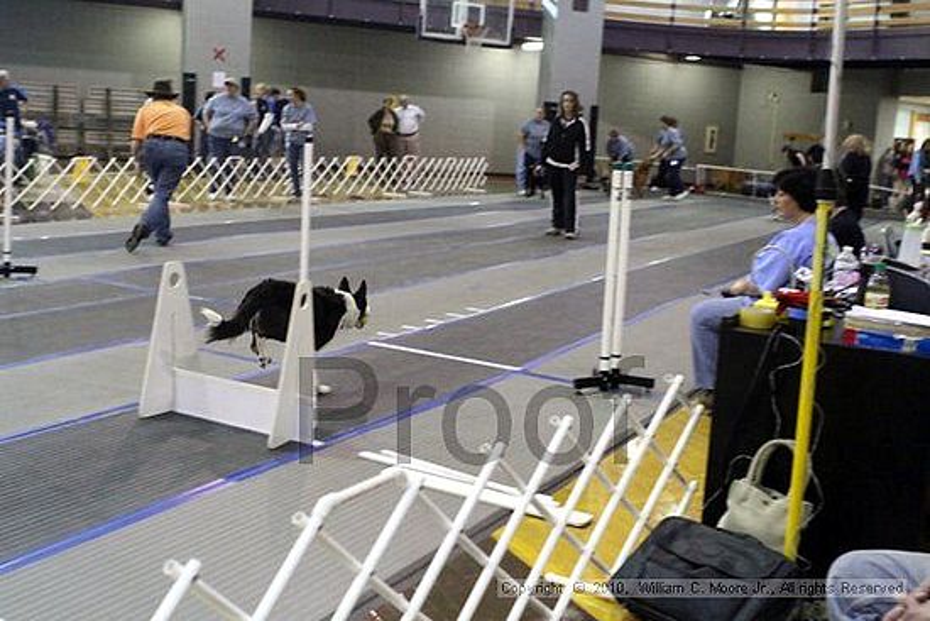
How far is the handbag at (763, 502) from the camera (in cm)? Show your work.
Edges: (793, 440), (753, 538)
True span ~ 31.9 cm
Span in the image = sqrt((793 - 753)**2 + (538 - 440)**2) = 106 px
Focal length ~ 1060 px
Depth = focal length * true span / span in the image = 1060 * 31.9 / 106 = 319.0 cm
